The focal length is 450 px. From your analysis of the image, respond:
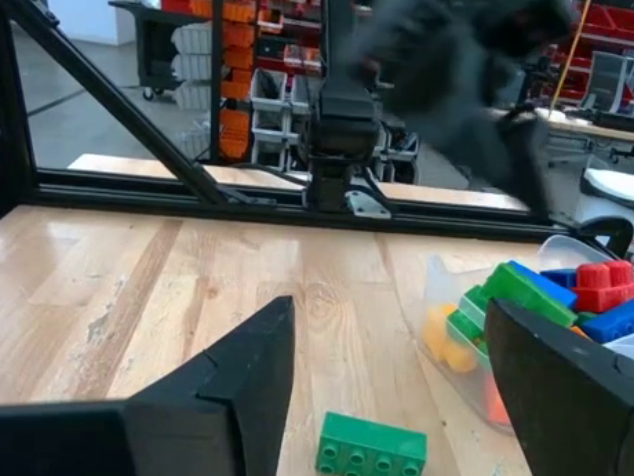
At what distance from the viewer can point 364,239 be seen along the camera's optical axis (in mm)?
556

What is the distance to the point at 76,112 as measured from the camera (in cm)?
334.2

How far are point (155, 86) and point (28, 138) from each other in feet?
10.742

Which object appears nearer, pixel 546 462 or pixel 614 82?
pixel 546 462

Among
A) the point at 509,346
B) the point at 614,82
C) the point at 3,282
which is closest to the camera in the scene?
the point at 509,346

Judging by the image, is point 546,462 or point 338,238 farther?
point 338,238

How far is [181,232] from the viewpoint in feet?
1.698

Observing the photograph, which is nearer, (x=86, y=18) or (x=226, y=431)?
(x=226, y=431)

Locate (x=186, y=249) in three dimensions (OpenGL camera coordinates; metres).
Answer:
(-0.138, -0.012, -0.489)

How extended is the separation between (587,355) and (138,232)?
49.8cm

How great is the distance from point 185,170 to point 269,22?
6.240ft

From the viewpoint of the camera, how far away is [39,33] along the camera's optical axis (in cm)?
46.1

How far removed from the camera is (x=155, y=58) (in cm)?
338.6

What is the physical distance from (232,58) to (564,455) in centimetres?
240.6

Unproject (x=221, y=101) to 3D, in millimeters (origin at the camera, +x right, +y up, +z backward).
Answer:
(-475, 684, -2285)

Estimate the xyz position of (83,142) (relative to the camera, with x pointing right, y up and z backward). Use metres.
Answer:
(-1.414, 0.578, -2.826)

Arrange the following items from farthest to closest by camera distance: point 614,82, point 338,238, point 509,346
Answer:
1. point 614,82
2. point 338,238
3. point 509,346

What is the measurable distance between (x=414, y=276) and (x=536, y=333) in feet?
1.359

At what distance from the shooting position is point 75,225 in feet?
1.649

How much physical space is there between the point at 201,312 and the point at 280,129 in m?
1.755

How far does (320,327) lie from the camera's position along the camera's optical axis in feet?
1.301

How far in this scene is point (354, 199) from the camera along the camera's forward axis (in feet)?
1.946

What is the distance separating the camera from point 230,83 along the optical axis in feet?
7.445
